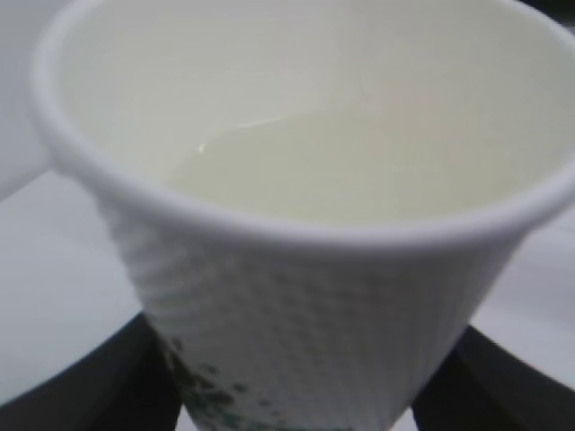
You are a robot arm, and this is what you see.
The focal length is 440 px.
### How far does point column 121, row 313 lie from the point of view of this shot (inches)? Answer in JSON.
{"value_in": 12.9}

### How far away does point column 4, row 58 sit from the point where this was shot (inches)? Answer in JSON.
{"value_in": 17.0}

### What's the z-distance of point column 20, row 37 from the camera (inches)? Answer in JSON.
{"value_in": 17.1}

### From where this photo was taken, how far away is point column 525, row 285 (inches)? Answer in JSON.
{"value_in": 13.5}

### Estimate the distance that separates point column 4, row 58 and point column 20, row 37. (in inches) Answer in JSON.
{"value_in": 1.0}

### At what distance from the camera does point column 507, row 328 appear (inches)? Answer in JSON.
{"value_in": 12.2}

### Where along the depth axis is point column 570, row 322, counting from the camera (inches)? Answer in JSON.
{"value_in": 12.7}

